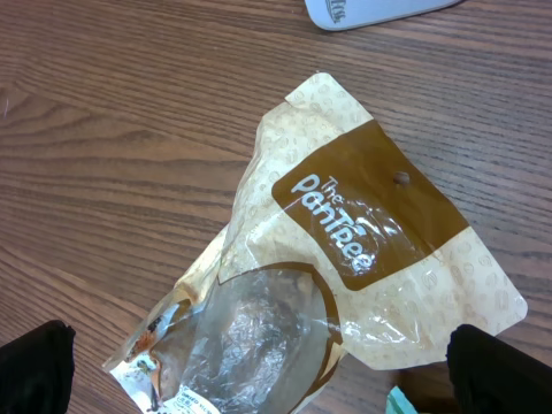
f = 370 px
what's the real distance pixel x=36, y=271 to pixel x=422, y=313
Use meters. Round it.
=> Somewhere around 0.28 m.
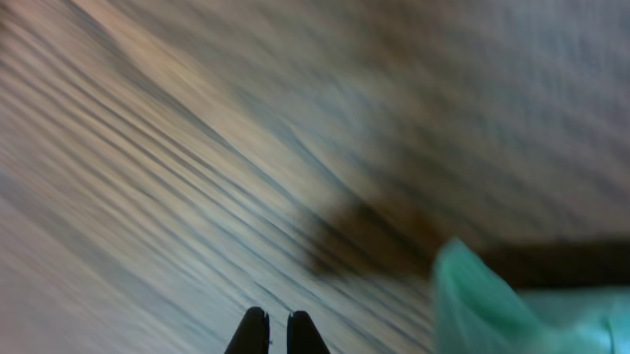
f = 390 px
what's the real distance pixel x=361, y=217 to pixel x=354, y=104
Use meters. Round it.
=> Somewhere around 0.03 m.
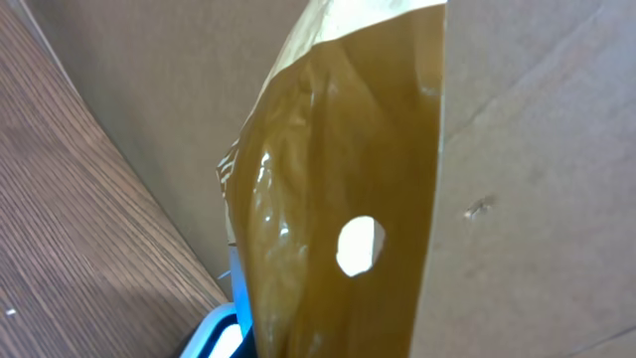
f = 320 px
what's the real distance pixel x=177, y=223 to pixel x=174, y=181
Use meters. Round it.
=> Somewhere around 0.04 m.
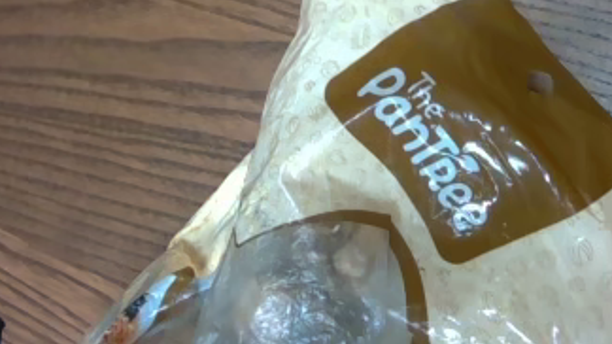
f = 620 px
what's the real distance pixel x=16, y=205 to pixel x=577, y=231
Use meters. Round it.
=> Somewhere around 0.23 m.
